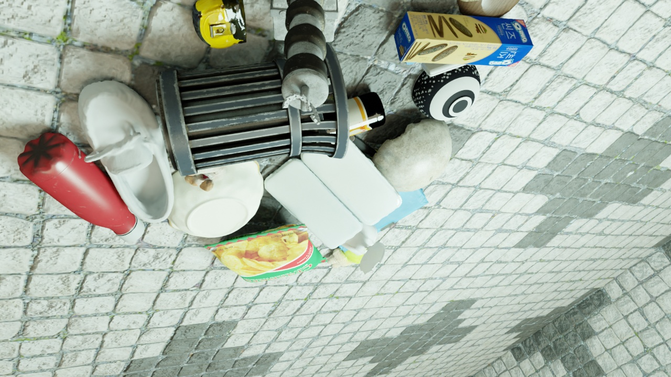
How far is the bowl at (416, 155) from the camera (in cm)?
92.3
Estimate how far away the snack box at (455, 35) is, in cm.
73.3
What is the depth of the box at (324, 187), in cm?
89.6
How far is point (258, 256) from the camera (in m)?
0.96
